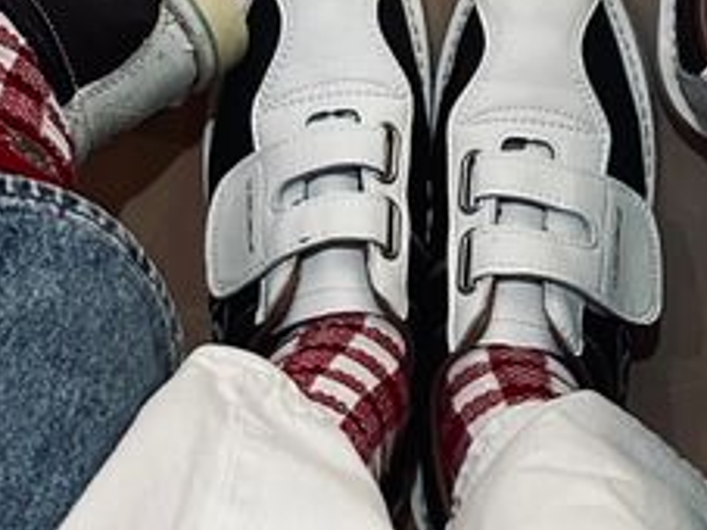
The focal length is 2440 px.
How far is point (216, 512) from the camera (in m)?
0.747
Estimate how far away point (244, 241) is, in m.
0.997
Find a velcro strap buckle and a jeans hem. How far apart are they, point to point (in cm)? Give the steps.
Velcro strap buckle: at (571, 238), depth: about 98.6 cm
Jeans hem: at (7, 197), depth: about 84.2 cm
Offset in the image plane: about 20.5 cm
Depth offset = 98.6 - 84.2 = 14.4 cm
Distance = sqrt(offset in the image plane^2 + depth offset^2) = sqrt(20.5^2 + 14.4^2) = 25.1 cm
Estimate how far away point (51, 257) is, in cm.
83.6
